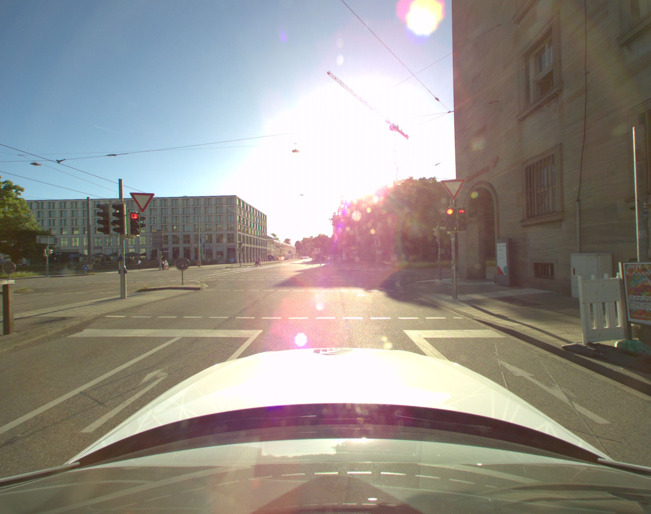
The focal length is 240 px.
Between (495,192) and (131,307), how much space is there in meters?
14.7

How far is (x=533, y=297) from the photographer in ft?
24.8

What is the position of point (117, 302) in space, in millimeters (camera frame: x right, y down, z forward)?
(-7290, 1573, 8346)

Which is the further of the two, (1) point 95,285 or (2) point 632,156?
(1) point 95,285

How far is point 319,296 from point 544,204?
29.4 feet

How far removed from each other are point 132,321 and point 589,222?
41.4 ft

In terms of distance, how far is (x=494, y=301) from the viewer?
7.57m

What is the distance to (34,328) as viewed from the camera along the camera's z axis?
5.24 metres

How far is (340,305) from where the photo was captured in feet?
25.5

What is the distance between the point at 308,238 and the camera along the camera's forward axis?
79.3 meters

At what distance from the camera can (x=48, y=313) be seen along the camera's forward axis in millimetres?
6798

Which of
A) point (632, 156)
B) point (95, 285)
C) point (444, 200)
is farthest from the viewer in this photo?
point (444, 200)

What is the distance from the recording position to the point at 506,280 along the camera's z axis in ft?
32.6

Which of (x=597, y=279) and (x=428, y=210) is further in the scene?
(x=428, y=210)

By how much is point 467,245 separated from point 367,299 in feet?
26.2

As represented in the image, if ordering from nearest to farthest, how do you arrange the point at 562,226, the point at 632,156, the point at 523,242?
1. the point at 632,156
2. the point at 562,226
3. the point at 523,242

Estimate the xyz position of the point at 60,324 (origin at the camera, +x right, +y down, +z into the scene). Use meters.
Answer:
(-6.12, 1.54, 5.52)

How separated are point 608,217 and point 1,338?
45.4ft

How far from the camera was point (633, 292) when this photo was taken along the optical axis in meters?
3.56

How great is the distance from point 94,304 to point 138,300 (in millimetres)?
1148

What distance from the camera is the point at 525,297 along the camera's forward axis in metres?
7.72

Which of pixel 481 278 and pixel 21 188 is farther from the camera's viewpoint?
pixel 21 188

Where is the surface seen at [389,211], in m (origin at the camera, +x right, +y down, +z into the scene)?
(12.09, -8.84, 49.72)
